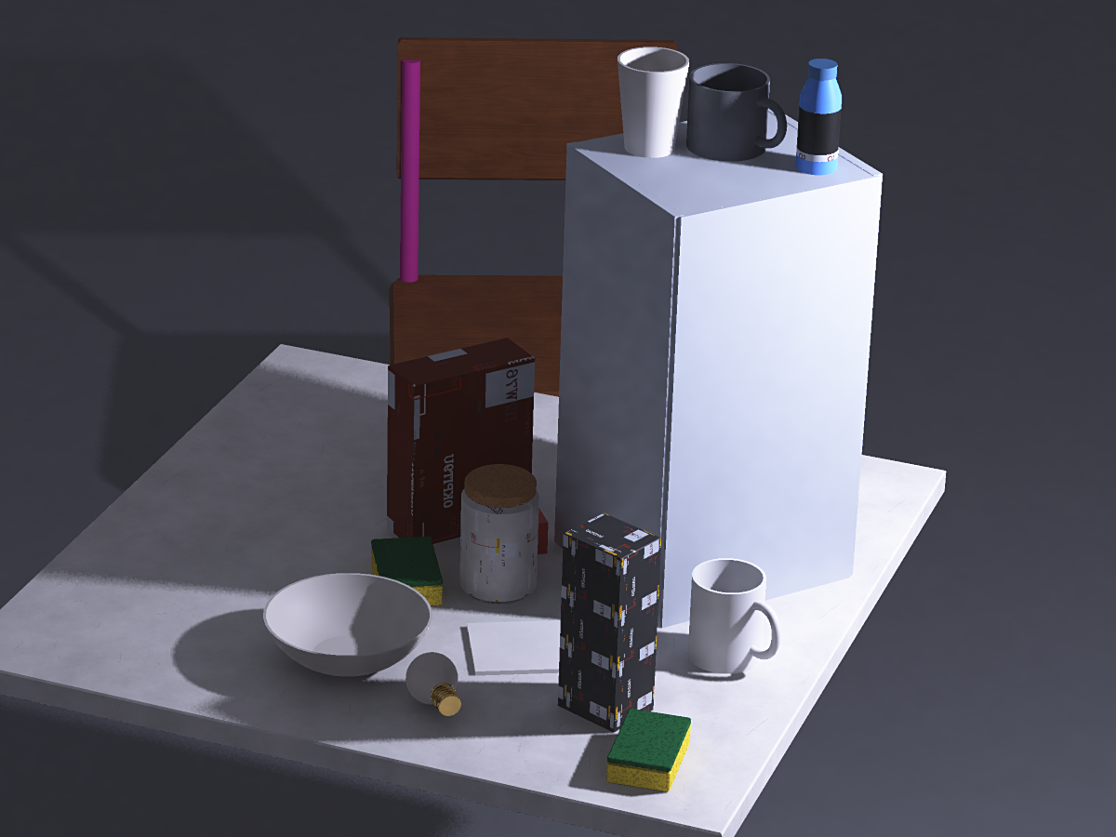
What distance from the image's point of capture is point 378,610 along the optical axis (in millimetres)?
3880

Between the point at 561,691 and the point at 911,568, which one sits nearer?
the point at 561,691

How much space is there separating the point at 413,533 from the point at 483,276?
159.1cm

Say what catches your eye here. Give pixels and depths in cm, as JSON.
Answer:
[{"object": "mug", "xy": [729, 617], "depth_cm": 379.3}, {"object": "tile", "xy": [514, 647], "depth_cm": 385.0}]

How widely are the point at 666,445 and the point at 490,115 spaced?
1736 millimetres

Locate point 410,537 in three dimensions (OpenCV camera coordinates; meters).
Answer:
(-0.165, 0.133, 4.046)

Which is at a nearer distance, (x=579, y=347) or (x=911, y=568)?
(x=579, y=347)

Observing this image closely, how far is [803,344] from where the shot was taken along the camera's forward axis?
384.5cm

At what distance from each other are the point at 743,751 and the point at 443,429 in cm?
55.6

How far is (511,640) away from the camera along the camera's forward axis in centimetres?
386.4

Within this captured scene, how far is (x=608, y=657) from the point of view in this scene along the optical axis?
3679 millimetres

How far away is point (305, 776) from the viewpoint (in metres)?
5.146

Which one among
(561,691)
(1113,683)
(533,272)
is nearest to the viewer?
(561,691)

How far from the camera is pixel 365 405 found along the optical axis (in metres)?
4.372

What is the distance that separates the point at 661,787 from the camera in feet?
11.842

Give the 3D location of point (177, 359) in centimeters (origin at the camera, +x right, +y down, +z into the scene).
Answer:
(-67.0, -10.4, 635.5)

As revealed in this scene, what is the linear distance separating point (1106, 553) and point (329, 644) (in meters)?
2.263

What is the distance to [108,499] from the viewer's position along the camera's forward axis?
5878mm
